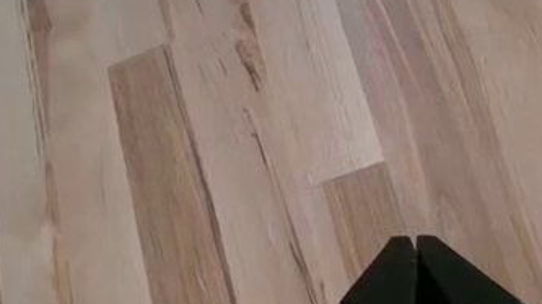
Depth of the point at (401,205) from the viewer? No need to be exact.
Close to 0.23 metres.
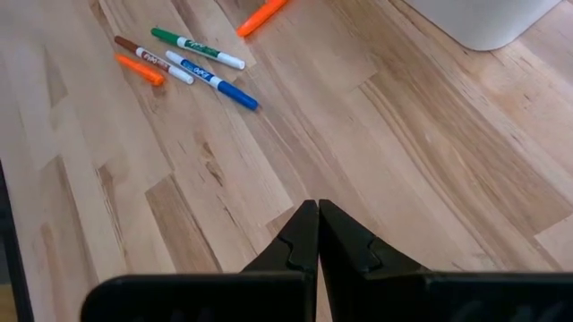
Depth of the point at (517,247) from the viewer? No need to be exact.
Close to 0.20 metres.
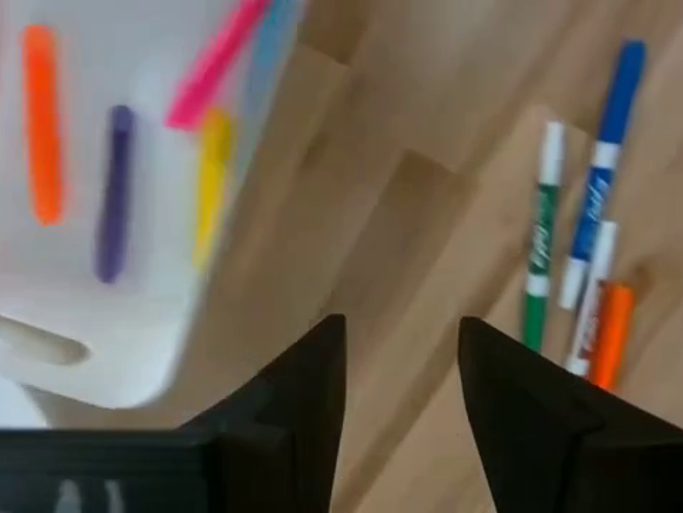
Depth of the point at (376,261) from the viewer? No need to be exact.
Close to 0.25 metres.
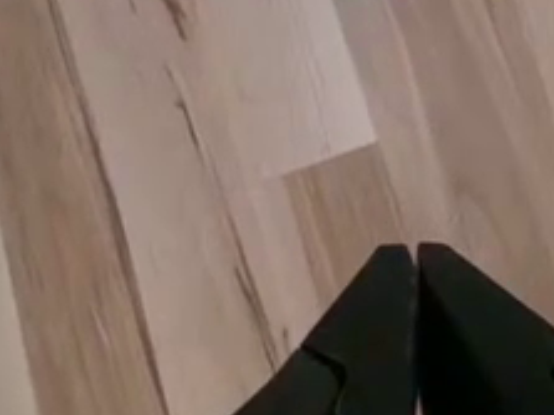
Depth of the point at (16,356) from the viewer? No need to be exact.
Close to 0.27 metres.
